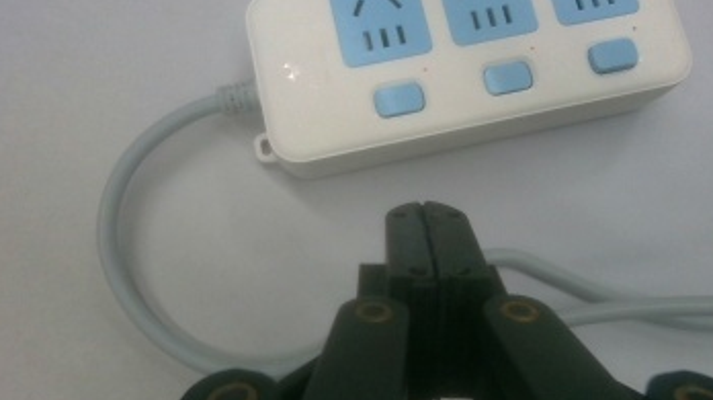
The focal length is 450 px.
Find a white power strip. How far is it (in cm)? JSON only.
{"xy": [466, 58], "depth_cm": 16.7}
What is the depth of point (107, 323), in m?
0.177
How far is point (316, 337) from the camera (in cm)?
17.9
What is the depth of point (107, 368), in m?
0.175
